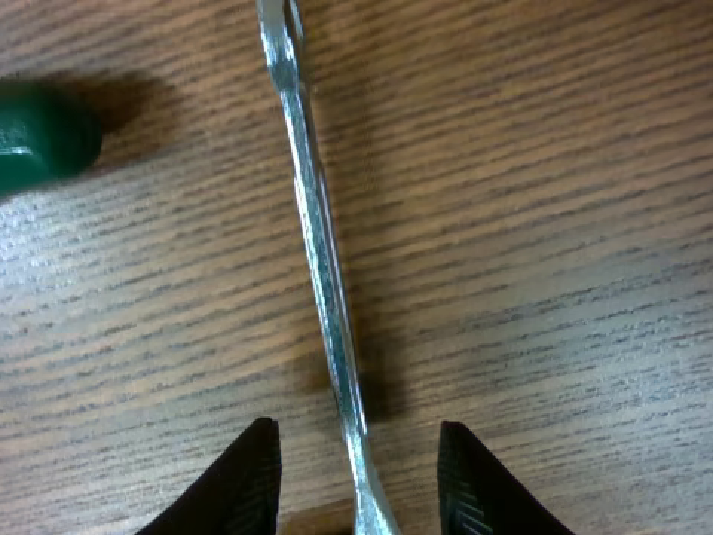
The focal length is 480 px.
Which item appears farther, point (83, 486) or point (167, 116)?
point (83, 486)

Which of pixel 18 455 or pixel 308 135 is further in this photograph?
pixel 18 455

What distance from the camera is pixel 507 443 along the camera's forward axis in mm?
111

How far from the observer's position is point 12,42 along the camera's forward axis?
0.291 ft

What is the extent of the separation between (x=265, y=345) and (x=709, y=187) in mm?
97

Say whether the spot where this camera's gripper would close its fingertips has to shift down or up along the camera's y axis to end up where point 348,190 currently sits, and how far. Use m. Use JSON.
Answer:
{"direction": "up", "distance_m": 0.050}

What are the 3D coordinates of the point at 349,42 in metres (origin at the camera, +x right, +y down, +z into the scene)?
(-0.001, -0.042, 0.088)

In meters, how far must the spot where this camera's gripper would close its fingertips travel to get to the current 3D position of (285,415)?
0.021

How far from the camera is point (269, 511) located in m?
0.086

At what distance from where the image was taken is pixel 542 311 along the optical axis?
0.102 m

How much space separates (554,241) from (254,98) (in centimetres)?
6.6

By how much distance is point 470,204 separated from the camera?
96 millimetres

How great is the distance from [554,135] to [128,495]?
125 millimetres

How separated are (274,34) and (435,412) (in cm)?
8.5

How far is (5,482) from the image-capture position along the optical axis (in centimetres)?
11.4

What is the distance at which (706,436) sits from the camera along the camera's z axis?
11.0 centimetres

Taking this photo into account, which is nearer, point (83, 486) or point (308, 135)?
point (308, 135)

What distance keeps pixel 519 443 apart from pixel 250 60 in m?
0.100

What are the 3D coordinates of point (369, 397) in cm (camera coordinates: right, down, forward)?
(0.3, 2.9, 10.8)

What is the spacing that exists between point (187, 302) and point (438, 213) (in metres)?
0.056

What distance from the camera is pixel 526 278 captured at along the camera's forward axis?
10.0 centimetres

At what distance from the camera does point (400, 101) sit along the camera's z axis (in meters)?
0.091

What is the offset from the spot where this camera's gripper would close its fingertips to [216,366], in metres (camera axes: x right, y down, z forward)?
(-0.031, -0.013, 0.011)

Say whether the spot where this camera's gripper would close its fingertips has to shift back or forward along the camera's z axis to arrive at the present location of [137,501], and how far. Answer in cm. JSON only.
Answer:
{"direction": "forward", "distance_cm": 2.0}

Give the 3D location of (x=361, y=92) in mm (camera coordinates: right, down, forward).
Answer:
(1, -33, 91)
